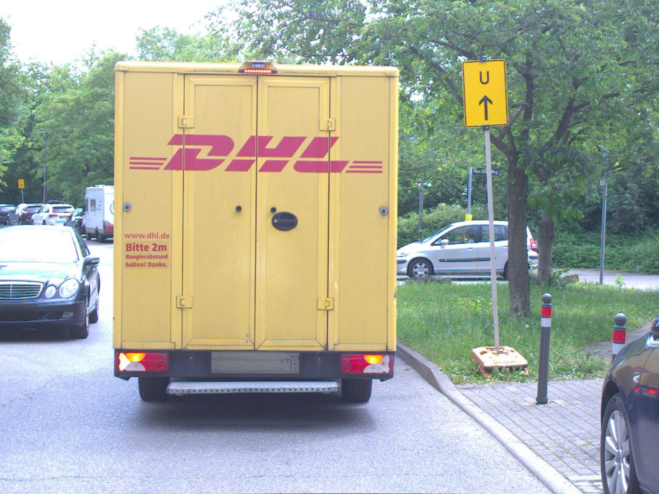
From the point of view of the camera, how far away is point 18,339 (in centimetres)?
1774

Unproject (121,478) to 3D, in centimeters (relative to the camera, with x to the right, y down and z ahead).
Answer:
(-121, 134, 823)

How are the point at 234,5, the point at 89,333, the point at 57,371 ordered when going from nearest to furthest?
the point at 57,371, the point at 89,333, the point at 234,5

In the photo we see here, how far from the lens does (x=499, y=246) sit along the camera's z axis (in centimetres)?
3556

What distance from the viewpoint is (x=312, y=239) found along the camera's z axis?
401 inches

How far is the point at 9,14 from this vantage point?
137 feet

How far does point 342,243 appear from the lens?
1017 cm

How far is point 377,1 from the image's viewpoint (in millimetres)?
17316

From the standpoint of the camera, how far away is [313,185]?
10129mm

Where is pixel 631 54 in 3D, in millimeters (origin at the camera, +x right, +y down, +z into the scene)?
(3520, -2226, 16399)

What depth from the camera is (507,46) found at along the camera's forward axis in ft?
54.0

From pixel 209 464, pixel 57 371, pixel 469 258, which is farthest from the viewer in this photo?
pixel 469 258

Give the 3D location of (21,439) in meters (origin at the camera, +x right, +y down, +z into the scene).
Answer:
(-2.14, 1.33, 9.83)

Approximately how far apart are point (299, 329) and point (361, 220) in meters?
0.90

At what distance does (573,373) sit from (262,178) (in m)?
4.47

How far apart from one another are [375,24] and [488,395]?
615cm

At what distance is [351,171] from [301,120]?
51cm

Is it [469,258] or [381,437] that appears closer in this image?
[381,437]

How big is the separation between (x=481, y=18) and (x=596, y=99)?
361cm

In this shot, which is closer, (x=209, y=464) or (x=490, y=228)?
(x=209, y=464)

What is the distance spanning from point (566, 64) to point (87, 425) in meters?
8.69

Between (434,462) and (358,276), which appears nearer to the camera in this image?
(434,462)

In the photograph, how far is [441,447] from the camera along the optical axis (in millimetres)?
9661
